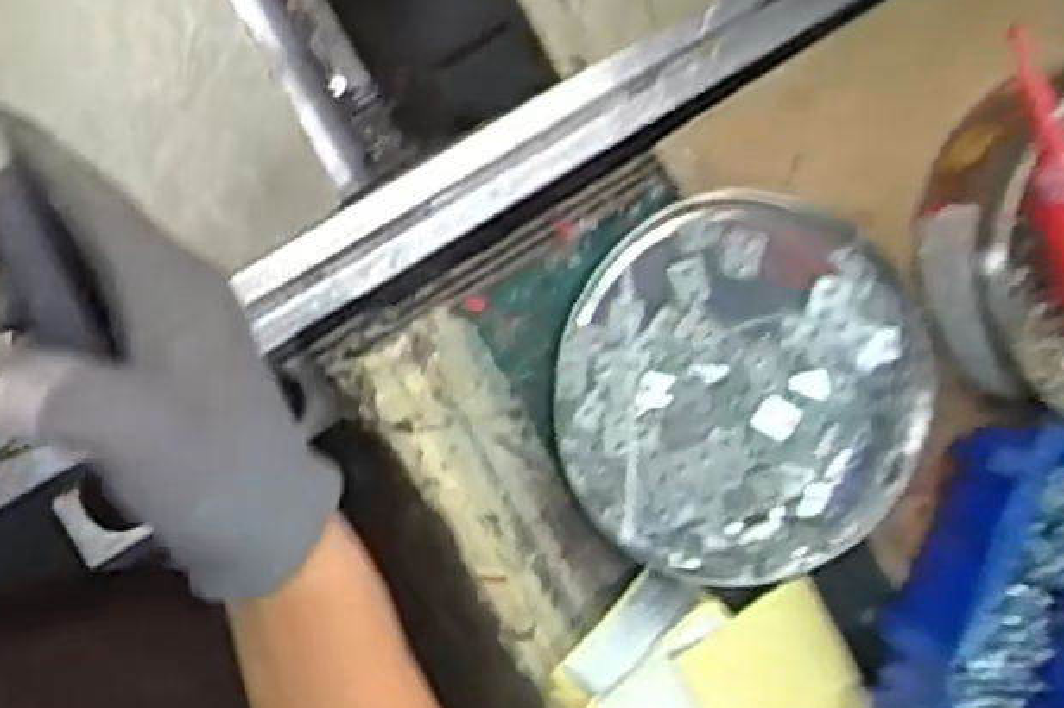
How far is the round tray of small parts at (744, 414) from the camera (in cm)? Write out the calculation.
Opposite edges: (744, 190), (744, 589)
True size ≈ 19.8 cm
Size in the image = 589 − 190 = 399 px
Focal length ≈ 1250 px
Distance from the camera = focal length × true size ÷ size in the image = 1250 × 19.8 ÷ 399 = 62.0 cm
